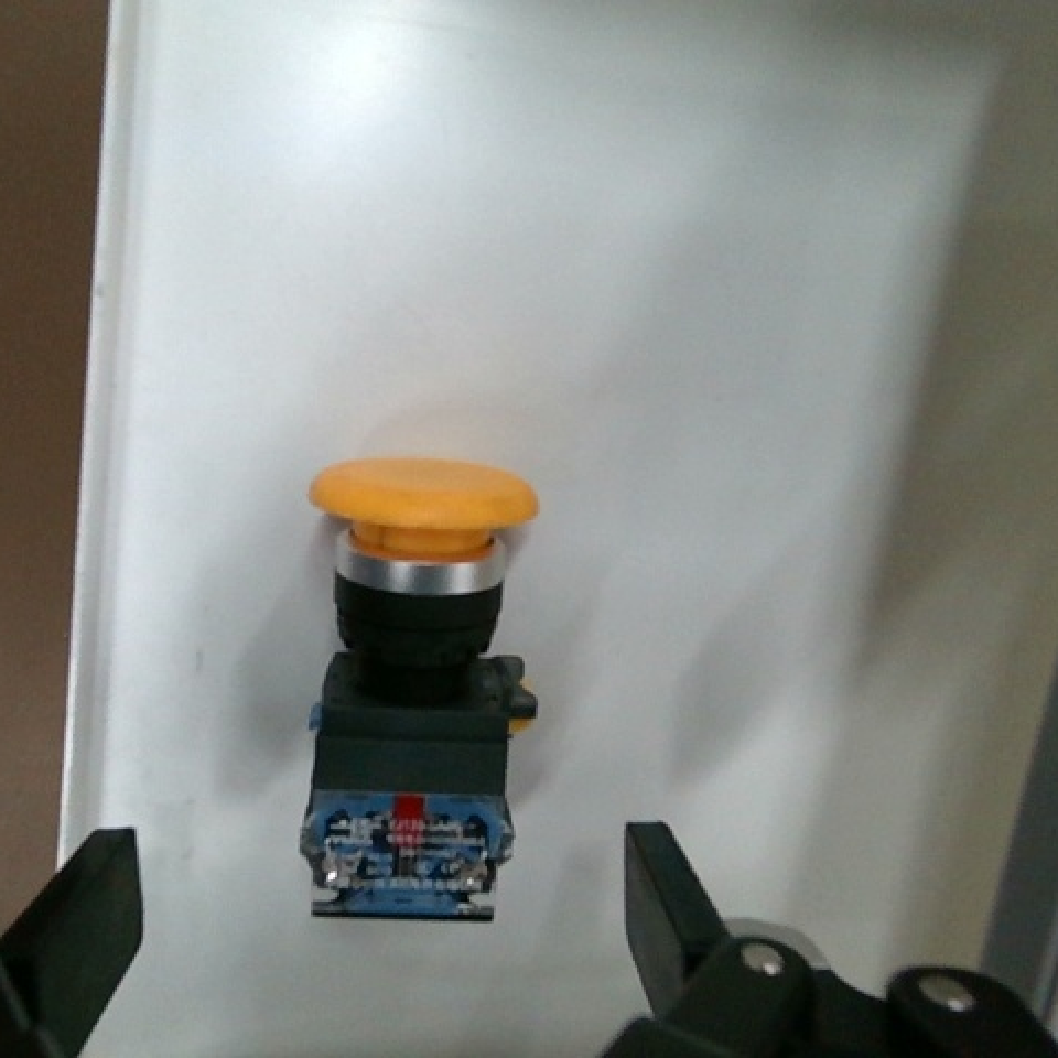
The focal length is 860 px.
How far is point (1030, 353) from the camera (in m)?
0.181
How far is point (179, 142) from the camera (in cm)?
16.2
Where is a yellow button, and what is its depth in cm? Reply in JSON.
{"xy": [413, 508], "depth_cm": 15.1}
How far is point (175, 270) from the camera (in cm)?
16.7
